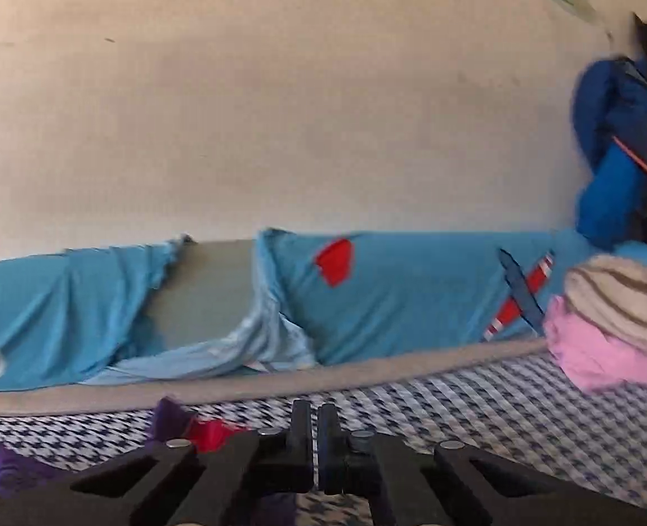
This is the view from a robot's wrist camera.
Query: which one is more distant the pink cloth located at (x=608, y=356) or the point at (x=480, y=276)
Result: Ranking the pink cloth located at (x=608, y=356) and the point at (x=480, y=276) by depth, the farther comes out as the point at (x=480, y=276).
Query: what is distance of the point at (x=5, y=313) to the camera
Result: From the lens, the point at (x=5, y=313) is about 40.5 cm away.
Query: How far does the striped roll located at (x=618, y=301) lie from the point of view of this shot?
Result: Measured from the camera, the striped roll located at (x=618, y=301) is 47.2 cm away.
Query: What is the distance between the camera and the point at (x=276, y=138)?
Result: Measured from the camera, the point at (x=276, y=138) is 56.4 cm away.
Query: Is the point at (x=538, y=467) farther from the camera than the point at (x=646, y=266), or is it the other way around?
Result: Between the point at (x=538, y=467) and the point at (x=646, y=266), the more distant from the lens is the point at (x=646, y=266).
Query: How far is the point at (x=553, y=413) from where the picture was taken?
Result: Seen from the camera, the point at (x=553, y=413) lies at a depth of 39.4 cm.
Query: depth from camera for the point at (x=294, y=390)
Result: The depth of the point at (x=294, y=390) is 45.5 cm.
